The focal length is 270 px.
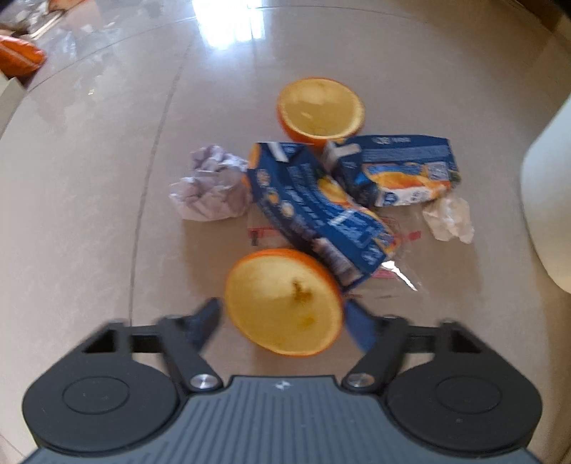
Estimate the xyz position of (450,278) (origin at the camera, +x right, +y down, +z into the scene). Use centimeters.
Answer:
(14.2, 3.1, 19.7)

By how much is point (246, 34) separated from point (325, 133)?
28.9 centimetres

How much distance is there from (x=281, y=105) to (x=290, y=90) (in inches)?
0.85

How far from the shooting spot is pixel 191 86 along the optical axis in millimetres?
297

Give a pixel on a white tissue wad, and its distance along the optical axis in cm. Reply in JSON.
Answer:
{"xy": [449, 221], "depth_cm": 18.9}

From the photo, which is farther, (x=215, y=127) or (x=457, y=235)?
(x=215, y=127)

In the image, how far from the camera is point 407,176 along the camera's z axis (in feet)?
0.62

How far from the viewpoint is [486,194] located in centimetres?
21.4

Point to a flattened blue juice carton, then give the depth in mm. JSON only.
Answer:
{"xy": [321, 211], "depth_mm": 164}

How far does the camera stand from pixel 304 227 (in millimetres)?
165

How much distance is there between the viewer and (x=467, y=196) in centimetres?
21.6

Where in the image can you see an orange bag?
(18,61)

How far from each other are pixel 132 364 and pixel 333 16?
566mm

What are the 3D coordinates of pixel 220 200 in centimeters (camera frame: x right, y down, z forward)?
(-5.3, -3.4, 20.9)

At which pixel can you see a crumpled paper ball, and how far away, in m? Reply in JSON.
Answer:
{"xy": [211, 189], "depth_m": 0.206}

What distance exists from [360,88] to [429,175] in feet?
0.54

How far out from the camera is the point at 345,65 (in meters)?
0.30

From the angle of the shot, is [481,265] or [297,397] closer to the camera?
[297,397]

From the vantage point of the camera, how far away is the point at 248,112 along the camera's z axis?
274mm

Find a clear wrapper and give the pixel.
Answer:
(395, 267)

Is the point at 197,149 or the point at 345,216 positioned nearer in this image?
the point at 345,216

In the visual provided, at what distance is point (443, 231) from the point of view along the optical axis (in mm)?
199
